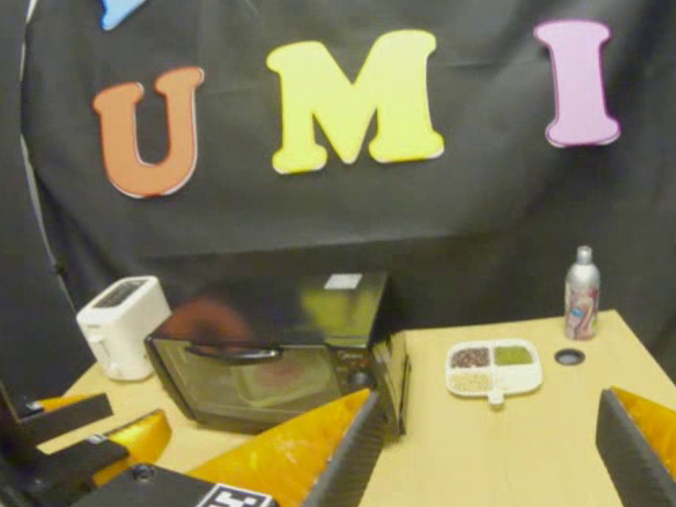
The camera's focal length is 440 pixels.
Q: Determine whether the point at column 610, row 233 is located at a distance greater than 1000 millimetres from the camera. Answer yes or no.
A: No.
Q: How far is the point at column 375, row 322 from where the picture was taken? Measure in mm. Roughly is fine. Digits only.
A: 538
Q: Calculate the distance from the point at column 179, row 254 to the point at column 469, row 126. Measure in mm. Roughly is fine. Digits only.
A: 718
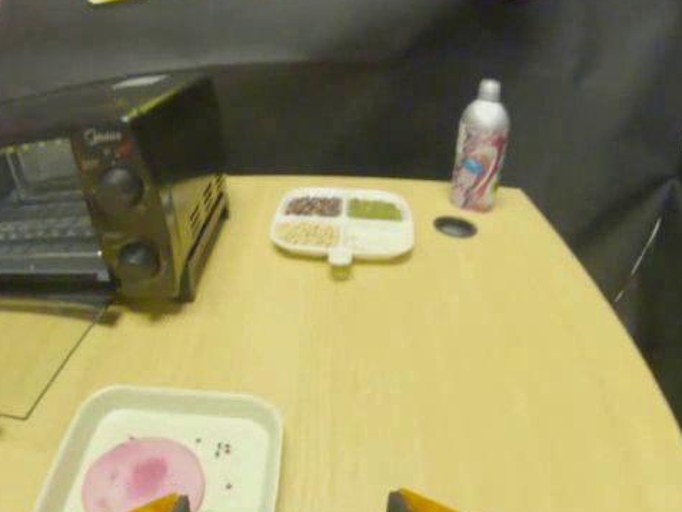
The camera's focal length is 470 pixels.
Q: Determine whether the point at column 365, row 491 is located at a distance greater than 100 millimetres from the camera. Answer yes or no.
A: Yes.
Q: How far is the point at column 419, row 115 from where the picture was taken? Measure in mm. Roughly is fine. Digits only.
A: 700
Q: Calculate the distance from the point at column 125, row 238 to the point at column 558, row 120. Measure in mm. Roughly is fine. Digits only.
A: 701
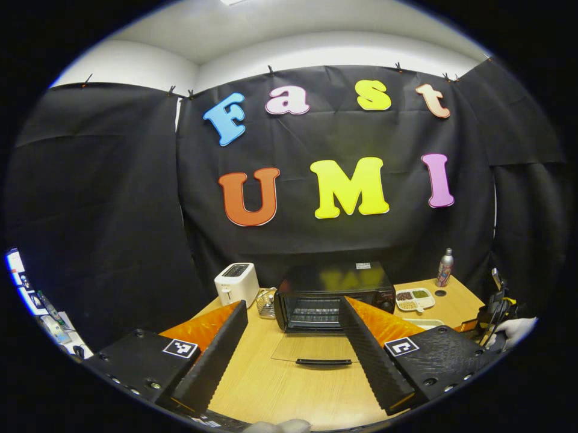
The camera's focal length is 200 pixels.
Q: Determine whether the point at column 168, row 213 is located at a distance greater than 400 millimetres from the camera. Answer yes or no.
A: Yes.
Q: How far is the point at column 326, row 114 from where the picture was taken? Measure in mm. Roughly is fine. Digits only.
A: 802
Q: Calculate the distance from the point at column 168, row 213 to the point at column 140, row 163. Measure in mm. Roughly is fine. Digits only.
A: 332
